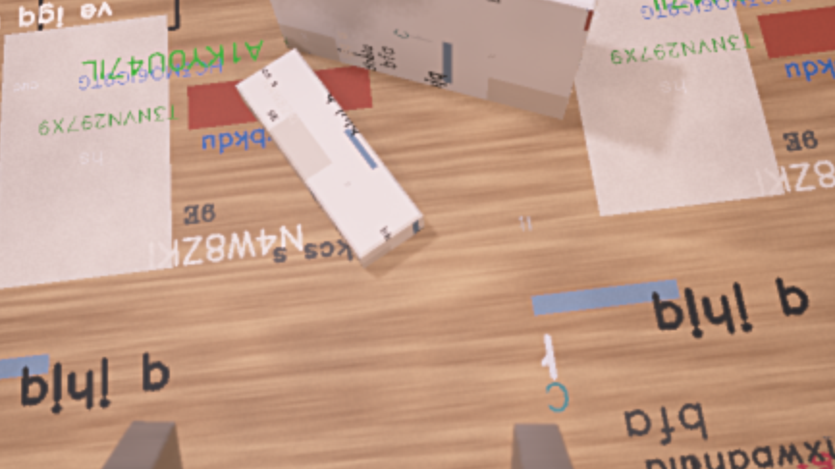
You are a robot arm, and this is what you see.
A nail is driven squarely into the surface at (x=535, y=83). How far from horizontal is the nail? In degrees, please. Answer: 0°
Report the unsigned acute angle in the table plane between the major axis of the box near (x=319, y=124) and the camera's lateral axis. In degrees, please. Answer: 55°
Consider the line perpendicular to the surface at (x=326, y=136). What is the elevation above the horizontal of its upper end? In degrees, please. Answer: 90°
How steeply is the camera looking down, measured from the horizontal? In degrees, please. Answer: 70°
